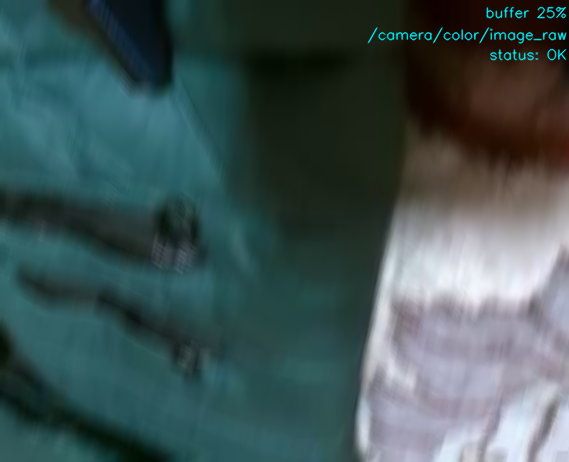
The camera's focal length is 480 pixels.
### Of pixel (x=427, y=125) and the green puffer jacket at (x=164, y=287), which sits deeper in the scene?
the green puffer jacket at (x=164, y=287)

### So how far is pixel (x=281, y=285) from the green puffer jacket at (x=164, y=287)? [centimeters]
4.8 cm

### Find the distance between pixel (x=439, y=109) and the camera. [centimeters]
10.4 cm

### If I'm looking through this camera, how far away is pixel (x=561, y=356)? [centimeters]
13.1 cm

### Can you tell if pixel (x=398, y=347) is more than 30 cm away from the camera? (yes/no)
no

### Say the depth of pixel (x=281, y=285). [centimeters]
12.0 cm

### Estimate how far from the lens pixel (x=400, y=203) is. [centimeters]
11.7 cm

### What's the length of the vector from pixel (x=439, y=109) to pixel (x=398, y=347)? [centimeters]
7.5 cm

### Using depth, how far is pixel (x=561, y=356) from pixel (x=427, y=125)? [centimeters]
8.9 cm

